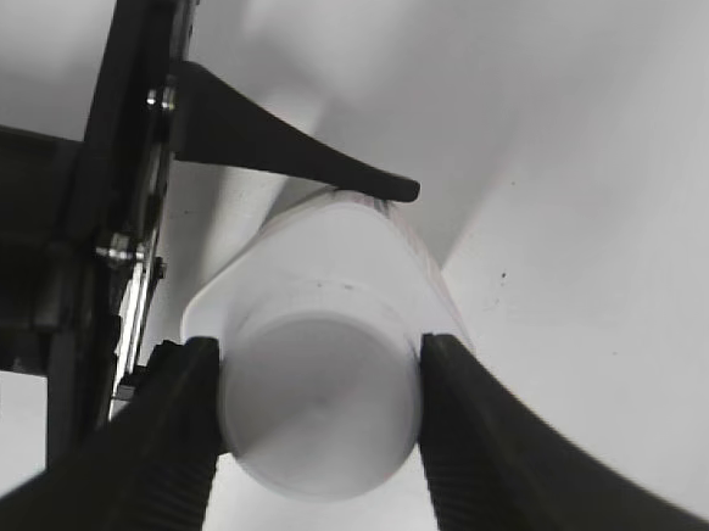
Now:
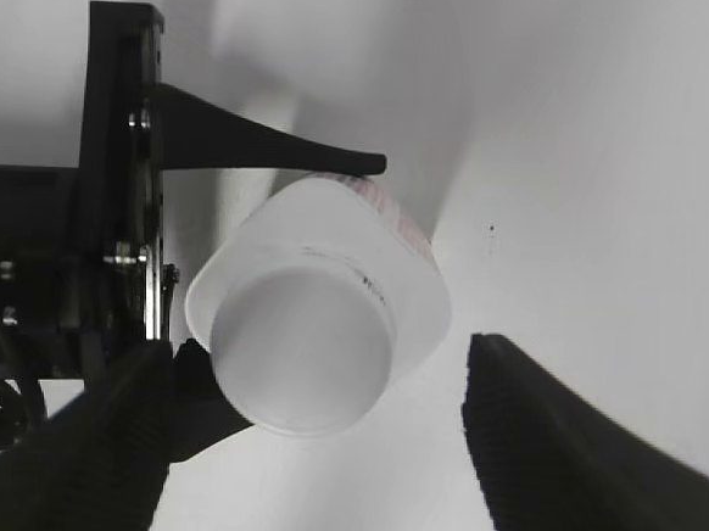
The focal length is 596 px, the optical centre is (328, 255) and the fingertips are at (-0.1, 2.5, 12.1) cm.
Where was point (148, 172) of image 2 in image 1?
[158, 156]
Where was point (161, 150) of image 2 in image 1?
[182, 139]
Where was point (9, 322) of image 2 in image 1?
out of view
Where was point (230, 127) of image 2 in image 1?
[261, 128]
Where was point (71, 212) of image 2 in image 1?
[66, 193]
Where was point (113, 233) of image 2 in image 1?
[107, 219]
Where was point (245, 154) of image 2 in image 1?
[270, 157]
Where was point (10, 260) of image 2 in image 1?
out of view
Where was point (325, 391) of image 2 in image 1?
[336, 457]
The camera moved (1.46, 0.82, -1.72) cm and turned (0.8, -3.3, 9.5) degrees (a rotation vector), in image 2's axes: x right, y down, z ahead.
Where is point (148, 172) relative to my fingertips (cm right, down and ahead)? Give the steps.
Match in image 1: (158, 156)
Lens distortion: small
Without the rotation = (158, 156) rotated by (-0.8, 3.3, -9.5) degrees = (182, 192)
Parallax in x = 182 − 148 = 34 px
Pixels from centre = 182 − 328 = -146 px
Depth = (focal length × move right − pixels from centre × move ahead) ÷ parallax = (596 × 1.46 − (-146) × (-1.72)) ÷ 34 = (870.16 − 251.12) ÷ 34 = 619.04 ÷ 34 = 18.2 cm
Right of the camera = (x − centre x) × depth ÷ focal length = (148 − 328) × 18.2 ÷ 596 = -5.5 cm
Down from the camera = (y − centre y) × depth ÷ focal length = (172 − 255) × 18.2 ÷ 596 = -2.5 cm
From the fingertips = (right, down, depth) − fingertips = (-5.5, -2.5, 18.2) − (-0.1, 2.5, 12.1) = (-5.4, -5.0, 6.1) cm
Would closing now pinch that exact spot? no
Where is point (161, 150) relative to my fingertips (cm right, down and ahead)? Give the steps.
Match in image 1: (182, 139)
Lens distortion: small
Without the rotation = (182, 139) rotated by (-0.8, 3.3, -9.5) degrees = (202, 171)
Parallax in x = 202 − 161 = 41 px
Pixels from centre = 202 − 328 = -126 px
Depth = (focal length × move right − pixels from centre × move ahead) ÷ parallax = (596 × 1.46 − (-126) × (-1.72)) ÷ 41 = (870.16 − 216.72) ÷ 41 = 653.44 ÷ 41 = 15.9 cm
Right of the camera = (x − centre x) × depth ÷ focal length = (161 − 328) × 15.9 ÷ 596 = -4.5 cm
Down from the camera = (y − centre y) × depth ÷ focal length = (150 − 255) × 15.9 ÷ 596 = -2.8 cm
From the fingertips = (right, down, depth) − fingertips = (-4.5, -2.8, 15.9) − (-0.1, 2.5, 12.1) = (-4.4, -5.3, 3.8) cm
Would closing now pinch that exact spot? no
